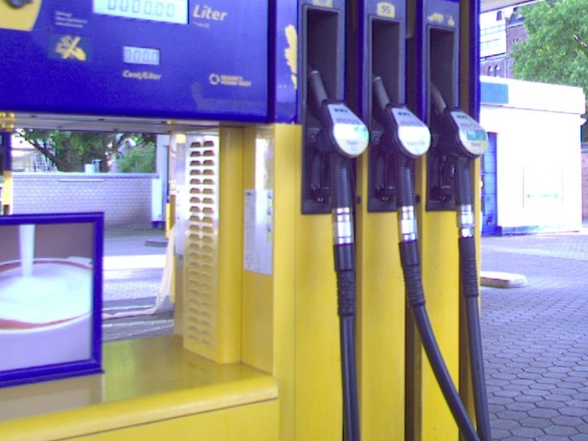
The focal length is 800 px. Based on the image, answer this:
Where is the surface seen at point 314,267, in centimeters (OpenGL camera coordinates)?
(39, -78, -1418)

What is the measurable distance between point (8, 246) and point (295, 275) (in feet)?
17.5

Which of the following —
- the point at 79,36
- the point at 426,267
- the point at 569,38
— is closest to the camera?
the point at 79,36

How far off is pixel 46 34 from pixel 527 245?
63.7 feet

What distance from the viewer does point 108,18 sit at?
1.50 meters

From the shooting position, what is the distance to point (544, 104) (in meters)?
23.5

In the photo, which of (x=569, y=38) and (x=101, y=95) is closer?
(x=101, y=95)

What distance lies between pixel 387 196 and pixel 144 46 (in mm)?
19623

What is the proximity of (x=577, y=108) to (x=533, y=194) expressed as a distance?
3295 mm

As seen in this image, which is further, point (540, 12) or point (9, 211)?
point (540, 12)

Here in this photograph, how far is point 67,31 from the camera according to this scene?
4.09 feet

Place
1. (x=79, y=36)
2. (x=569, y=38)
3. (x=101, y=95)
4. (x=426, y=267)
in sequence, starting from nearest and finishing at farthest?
(x=79, y=36) < (x=101, y=95) < (x=426, y=267) < (x=569, y=38)

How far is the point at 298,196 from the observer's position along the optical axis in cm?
2200

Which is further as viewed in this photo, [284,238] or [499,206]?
[499,206]

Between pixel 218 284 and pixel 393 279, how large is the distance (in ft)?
8.52

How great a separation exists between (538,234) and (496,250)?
5551mm

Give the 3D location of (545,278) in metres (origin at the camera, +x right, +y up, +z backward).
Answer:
(3.86, -0.87, -11.91)

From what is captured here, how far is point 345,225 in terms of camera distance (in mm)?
20095

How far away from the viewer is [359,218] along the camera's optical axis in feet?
66.5

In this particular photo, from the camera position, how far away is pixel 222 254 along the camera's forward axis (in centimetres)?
900

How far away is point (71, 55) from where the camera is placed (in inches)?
49.6

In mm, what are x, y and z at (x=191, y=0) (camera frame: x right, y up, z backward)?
(-170, 357, -1365)

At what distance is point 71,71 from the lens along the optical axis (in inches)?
49.2
